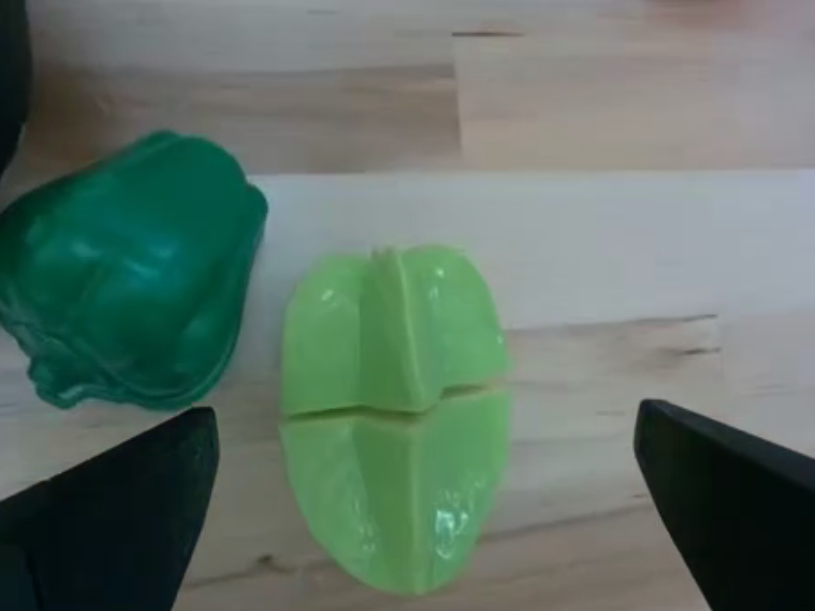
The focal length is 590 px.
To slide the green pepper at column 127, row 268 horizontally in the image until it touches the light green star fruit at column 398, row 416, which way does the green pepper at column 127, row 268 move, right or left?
Right

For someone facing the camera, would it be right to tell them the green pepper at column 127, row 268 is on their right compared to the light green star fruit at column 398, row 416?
Yes

